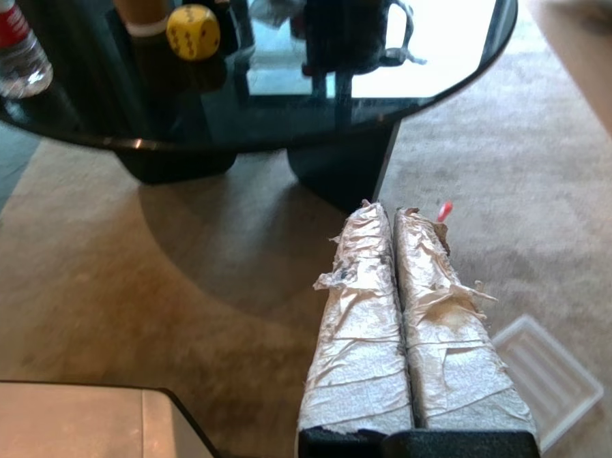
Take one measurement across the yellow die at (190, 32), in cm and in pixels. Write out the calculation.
Actual size ≈ 6.6 cm
Opposite edges: (166, 32), (220, 32)
Size in pixels = 220 - 166 = 54 px
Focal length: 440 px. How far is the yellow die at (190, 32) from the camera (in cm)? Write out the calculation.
Distance from the camera = focal length · actual size / size in pixels = 440 · 6.6 / 54 = 53.8 cm
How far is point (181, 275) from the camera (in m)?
0.889
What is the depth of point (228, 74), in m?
0.565
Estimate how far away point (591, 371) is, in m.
0.774
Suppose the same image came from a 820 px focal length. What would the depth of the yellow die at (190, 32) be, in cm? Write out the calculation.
Distance from the camera = focal length · actual size / size in pixels = 820 · 6.6 / 54 = 100.2 cm
